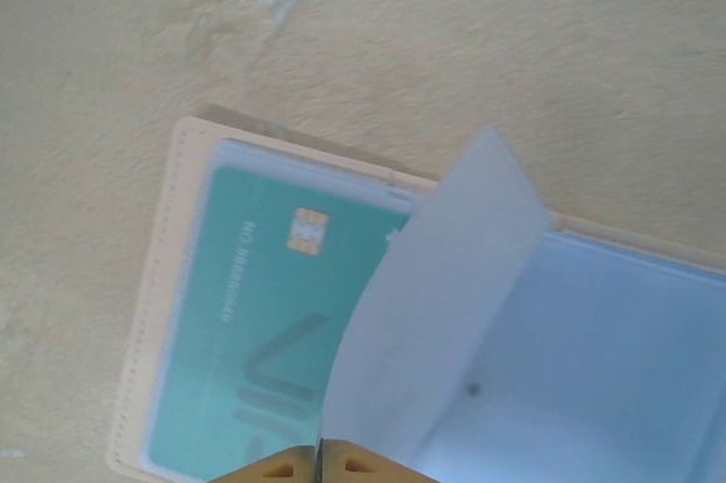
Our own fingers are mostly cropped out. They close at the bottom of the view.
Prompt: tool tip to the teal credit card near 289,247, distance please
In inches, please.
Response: 2.4

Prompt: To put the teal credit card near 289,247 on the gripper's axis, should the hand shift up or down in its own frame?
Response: up

